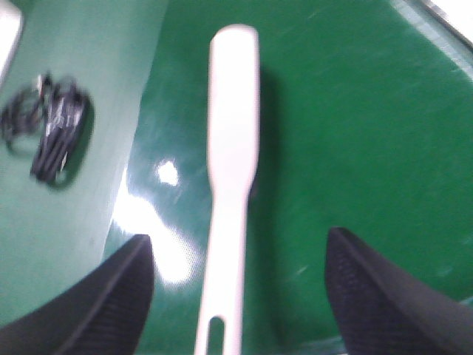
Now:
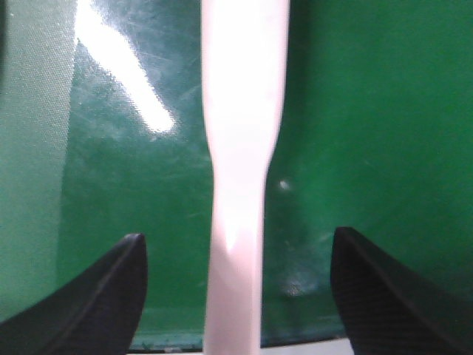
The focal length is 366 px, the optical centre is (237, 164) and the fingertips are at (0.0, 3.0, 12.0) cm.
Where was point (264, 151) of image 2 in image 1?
[246, 174]
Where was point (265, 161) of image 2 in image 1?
[247, 183]
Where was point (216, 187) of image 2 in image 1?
[214, 203]
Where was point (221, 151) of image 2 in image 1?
[219, 178]
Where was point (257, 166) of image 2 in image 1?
[241, 185]
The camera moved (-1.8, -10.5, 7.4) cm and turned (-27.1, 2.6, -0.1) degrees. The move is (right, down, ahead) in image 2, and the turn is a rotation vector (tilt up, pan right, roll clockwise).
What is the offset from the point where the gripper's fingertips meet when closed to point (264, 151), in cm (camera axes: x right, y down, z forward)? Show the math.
In image 1: (246, 174)
Lens distortion: small
With the camera's turn undone = (246, 174) rotated by (27.1, -2.6, 0.1) degrees = (229, -11)
Parallax in y = -11 − 151 = -162 px
Pixels from centre = -11 − 164 = -175 px
Depth = (focal length × move down − pixels from centre × move ahead) / parallax = (366 × (-10.5) − (-175) × 7.4) / (-162) = (-3843 − (-1295)) / (-162) = -2548 / (-162) = 15.7 cm
Right of the camera = (x − centre x) × depth / focal length = (264 − 237) × 15.7 / 366 = 1.2 cm
Down from the camera = (y − centre y) × depth / focal length = (151 − 164) × 15.7 / 366 = -0.6 cm
From the fingertips = (right, down, depth) − fingertips = (1.2, -0.6, 15.7) − (0.0, 3.0, 12.0) = (1.2, -3.6, 3.7) cm
Between the fingers? no
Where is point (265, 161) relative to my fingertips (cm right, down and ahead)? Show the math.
In image 1: (247, 183)
Lens distortion: small
With the camera's turn undone = (247, 183) rotated by (27.1, -2.6, 0.1) degrees = (230, 0)
Parallax in y = 0 − 161 = -161 px
Pixels from centre = 0 − 164 = -164 px
Depth = (focal length × move down − pixels from centre × move ahead) / parallax = (366 × (-10.5) − (-164) × 7.4) / (-161) = (-3843 − (-1213.6)) / (-161) = -2629.4 / (-161) = 16.3 cm
Right of the camera = (x − centre x) × depth / focal length = (265 − 237) × 16.3 / 366 = 1.2 cm
Down from the camera = (y − centre y) × depth / focal length = (161 − 164) × 16.3 / 366 = -0.1 cm
From the fingertips = (right, down, depth) − fingertips = (1.2, -0.1, 16.3) − (0.0, 3.0, 12.0) = (1.2, -3.1, 4.3) cm
Between the fingers? no
